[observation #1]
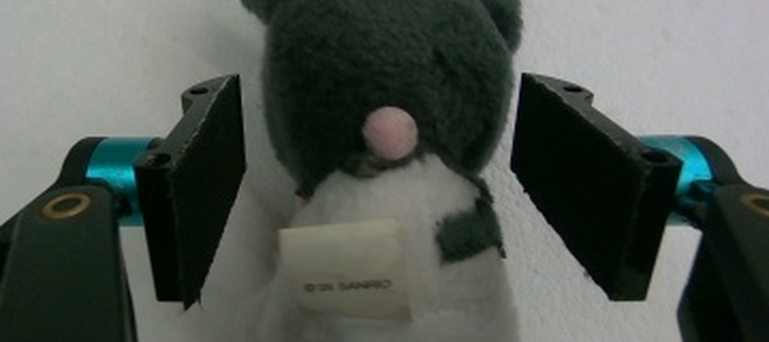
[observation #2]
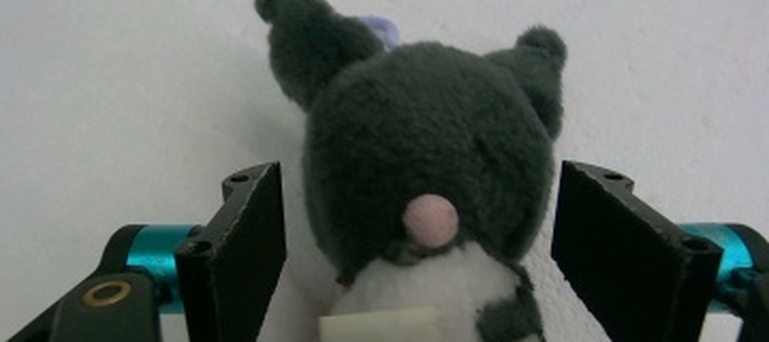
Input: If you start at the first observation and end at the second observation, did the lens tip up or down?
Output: up
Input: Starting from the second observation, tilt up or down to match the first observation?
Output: down
